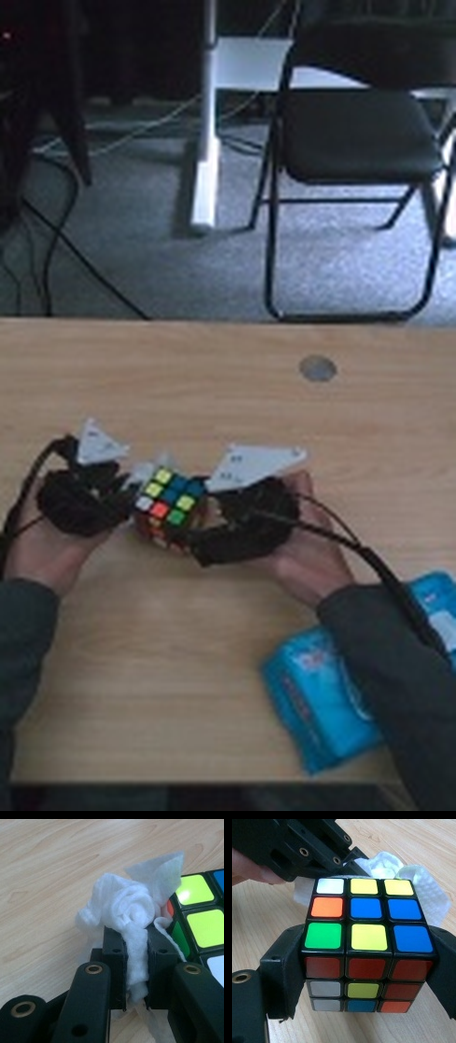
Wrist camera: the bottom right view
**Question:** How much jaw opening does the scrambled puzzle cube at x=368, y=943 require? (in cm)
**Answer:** I'd say 5.1 centimeters.

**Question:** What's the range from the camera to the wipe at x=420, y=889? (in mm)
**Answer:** Approximately 129 millimeters.

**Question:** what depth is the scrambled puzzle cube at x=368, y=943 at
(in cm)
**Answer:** Somewhere near 7.8 centimeters.

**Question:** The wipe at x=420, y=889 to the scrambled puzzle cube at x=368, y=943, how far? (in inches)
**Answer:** The distance is about 2.8 inches.

